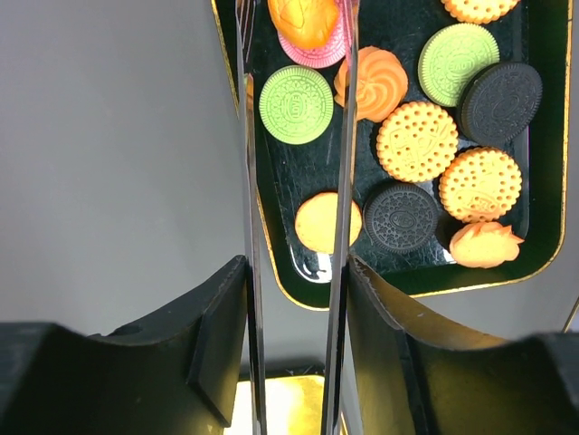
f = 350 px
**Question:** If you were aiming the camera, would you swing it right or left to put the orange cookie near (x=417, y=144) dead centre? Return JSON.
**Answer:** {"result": "right"}

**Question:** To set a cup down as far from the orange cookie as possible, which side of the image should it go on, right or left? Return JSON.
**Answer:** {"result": "left"}

